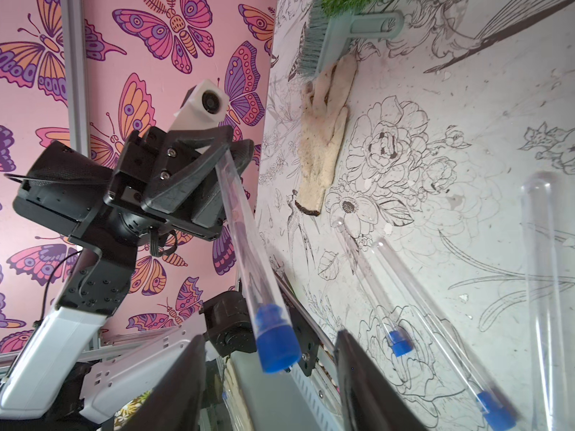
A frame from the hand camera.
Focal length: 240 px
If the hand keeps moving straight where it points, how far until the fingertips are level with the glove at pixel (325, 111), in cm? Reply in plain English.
The remaining forward travel before the fingers are even with the glove at pixel (325, 111) is 30.9 centimetres.
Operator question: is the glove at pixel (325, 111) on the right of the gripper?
Yes.
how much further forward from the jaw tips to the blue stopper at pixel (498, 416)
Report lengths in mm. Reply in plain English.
For the fingertips to be even with the blue stopper at pixel (498, 416), the arm must advance 32 millimetres.
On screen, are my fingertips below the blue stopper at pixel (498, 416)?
No.
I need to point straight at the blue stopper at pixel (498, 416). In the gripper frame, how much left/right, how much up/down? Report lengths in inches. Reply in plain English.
Aligning the claw with the blue stopper at pixel (498, 416) in the gripper frame takes 6.3 inches right and 4.4 inches down.
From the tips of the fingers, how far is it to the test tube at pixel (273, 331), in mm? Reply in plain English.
The Euclidean distance from the gripper fingertips to the test tube at pixel (273, 331) is 11 millimetres.
